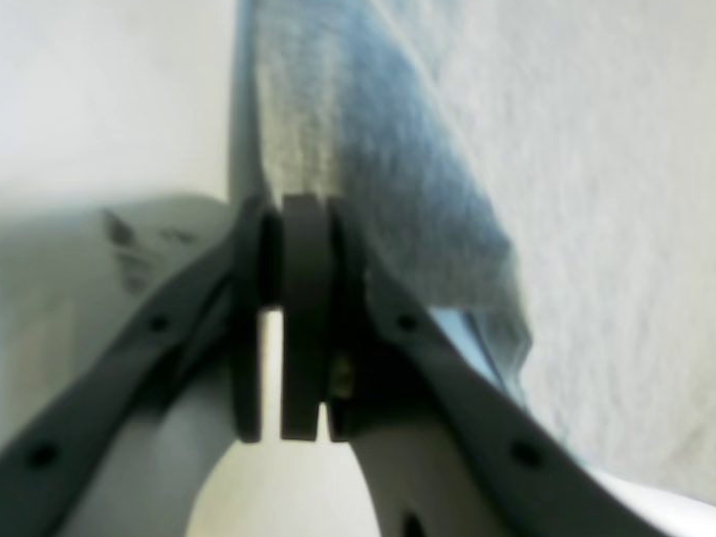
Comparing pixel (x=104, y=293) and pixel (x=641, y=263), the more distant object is pixel (x=641, y=263).
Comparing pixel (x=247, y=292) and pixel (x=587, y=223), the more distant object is pixel (x=587, y=223).
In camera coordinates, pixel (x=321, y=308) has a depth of 0.094 metres.
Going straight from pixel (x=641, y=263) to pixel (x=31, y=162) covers 0.228 metres.
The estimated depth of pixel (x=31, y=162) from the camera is 0.089 metres.
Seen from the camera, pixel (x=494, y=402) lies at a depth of 0.074 metres.
